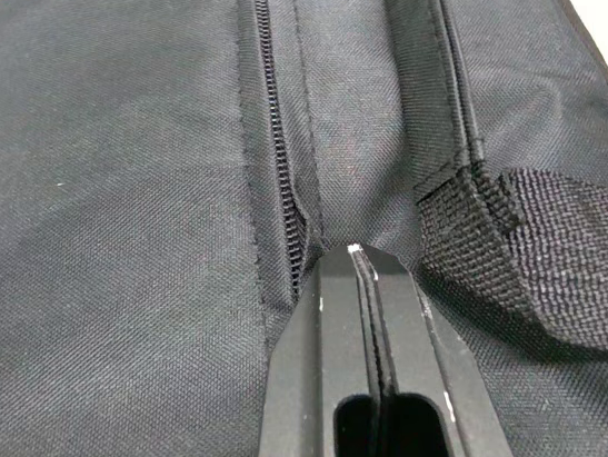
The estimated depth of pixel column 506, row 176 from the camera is 8.5cm.
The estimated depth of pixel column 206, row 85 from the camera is 12.5cm.
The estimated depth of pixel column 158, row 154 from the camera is 11.6cm.
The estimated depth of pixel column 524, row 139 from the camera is 9.6cm.
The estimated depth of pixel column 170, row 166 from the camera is 11.3cm.
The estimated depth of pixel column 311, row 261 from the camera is 9.4cm.
